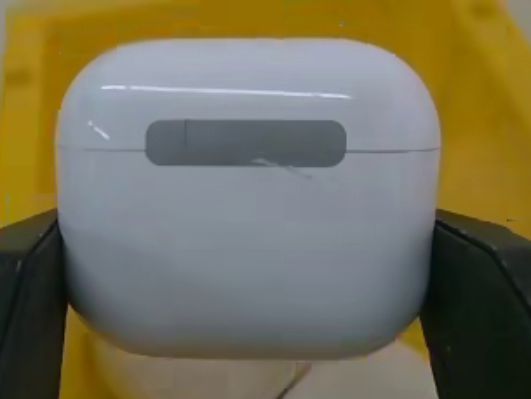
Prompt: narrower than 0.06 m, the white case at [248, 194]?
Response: Yes.

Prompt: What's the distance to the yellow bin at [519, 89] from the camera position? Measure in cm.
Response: I'd say 13 cm.

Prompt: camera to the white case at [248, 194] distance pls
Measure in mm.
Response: It's roughly 85 mm from the lens.

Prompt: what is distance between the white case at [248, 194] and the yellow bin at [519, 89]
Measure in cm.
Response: Somewhere around 8 cm.

